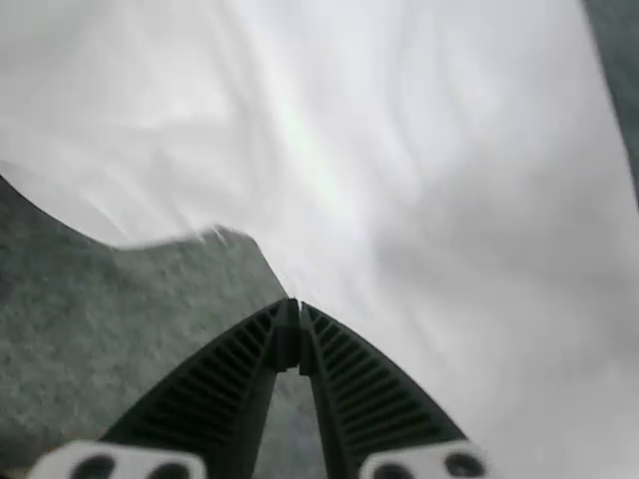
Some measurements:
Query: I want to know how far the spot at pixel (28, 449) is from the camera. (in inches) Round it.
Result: 9 inches, roughly.
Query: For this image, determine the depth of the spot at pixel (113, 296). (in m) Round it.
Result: Maybe 0.19 meters.
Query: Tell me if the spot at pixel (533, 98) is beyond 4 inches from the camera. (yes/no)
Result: yes
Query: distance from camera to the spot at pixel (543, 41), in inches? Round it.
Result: About 6 inches from the camera.
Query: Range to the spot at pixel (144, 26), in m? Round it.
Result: It's 0.16 meters away.
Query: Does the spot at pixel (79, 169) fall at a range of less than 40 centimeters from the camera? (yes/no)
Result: yes
